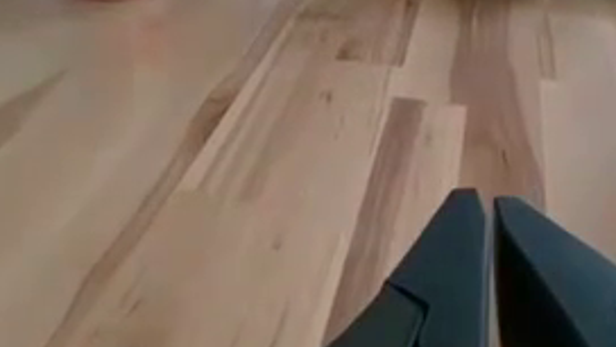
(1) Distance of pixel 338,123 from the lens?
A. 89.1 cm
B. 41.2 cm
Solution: B. 41.2 cm
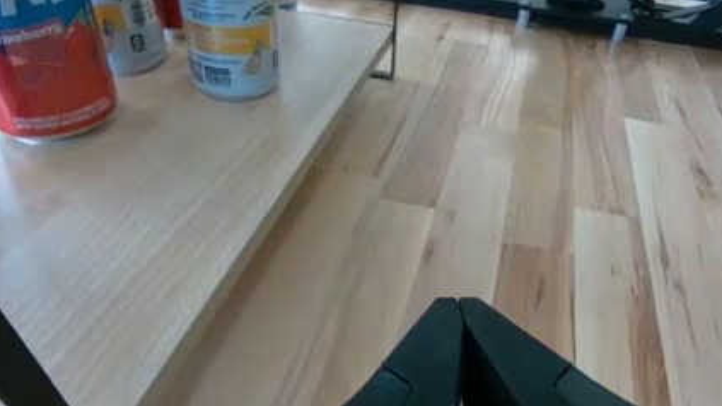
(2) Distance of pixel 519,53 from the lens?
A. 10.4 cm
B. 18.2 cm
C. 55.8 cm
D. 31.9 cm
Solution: C. 55.8 cm
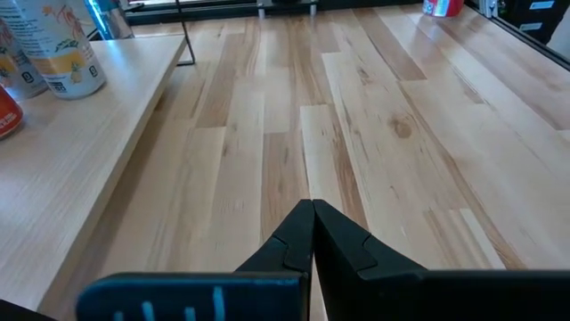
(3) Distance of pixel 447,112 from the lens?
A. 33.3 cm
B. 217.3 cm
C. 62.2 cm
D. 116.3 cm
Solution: A. 33.3 cm
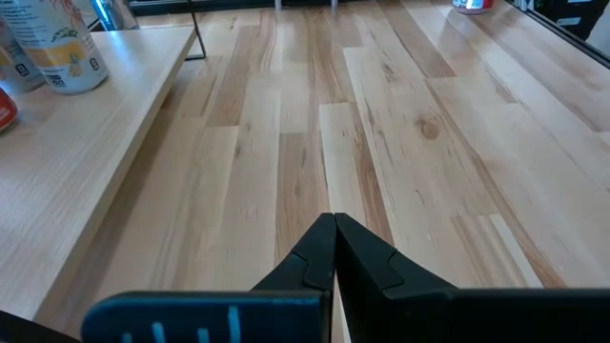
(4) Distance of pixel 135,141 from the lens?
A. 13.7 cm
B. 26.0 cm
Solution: B. 26.0 cm
